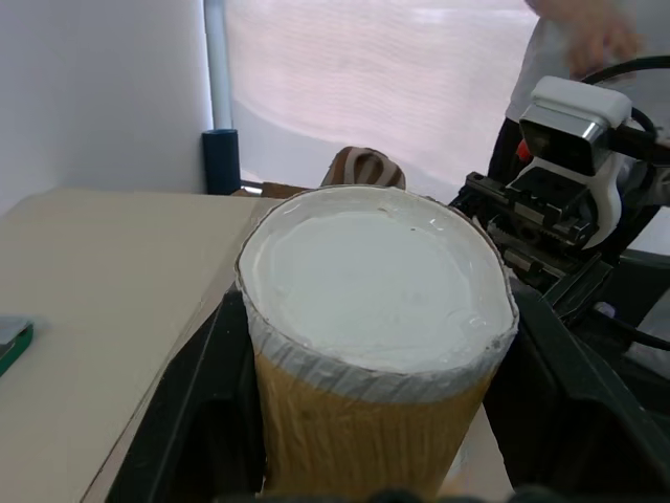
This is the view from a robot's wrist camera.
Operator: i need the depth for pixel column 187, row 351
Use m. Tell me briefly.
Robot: From the viewpoint of this photo, pixel column 187, row 351 is 0.067 meters away.
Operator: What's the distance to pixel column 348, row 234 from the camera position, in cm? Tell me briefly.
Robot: The range from the camera to pixel column 348, row 234 is 7.9 centimeters.
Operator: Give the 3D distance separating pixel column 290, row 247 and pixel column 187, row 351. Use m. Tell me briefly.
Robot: Between pixel column 290, row 247 and pixel column 187, row 351, the distance is 0.025 meters.
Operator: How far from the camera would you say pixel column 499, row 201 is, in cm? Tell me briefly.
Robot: Pixel column 499, row 201 is at a depth of 23.2 centimeters.
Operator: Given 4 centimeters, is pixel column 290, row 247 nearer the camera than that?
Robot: no
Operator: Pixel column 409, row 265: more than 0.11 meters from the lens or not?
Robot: no
